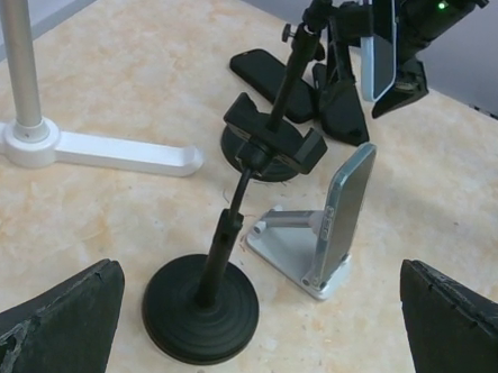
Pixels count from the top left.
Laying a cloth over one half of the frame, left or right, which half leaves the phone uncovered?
left
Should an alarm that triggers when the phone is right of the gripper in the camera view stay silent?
no
